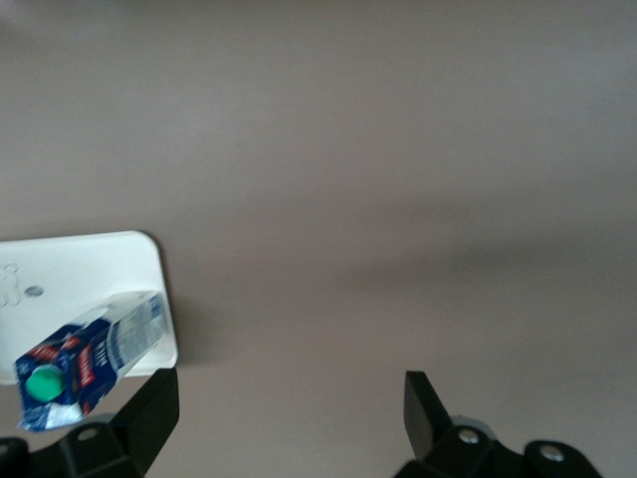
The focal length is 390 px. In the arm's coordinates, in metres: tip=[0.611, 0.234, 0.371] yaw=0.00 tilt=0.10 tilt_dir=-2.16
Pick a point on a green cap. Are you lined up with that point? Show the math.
Green cap: pixel (45, 383)
Spot straight below the gripper: (324, 231)
Offset right in the picture ≈ -0.265 m
Offset up in the picture ≈ -0.113 m
Picture right, in the arm's axes = (cos(yaw), sin(yaw)) = (cos(0.00), sin(0.00)) = (1.000, 0.000)
Picture up, in the arm's axes = (-sin(yaw), cos(yaw)) = (0.000, 1.000)
Move = offset right × picture right + offset up × picture up = -0.265 × (1.000, 0.000) + (-0.113) × (0.000, 1.000) = (-0.265, -0.113) m
New position = tip + move = (0.611, 0.234) + (-0.265, -0.113) = (0.346, 0.121) m
Length of the move = √((-0.265)² + (-0.113)²) = 0.288 m
Lined up (within 0.02 m)? 0.288 ≥ 0.02, so no
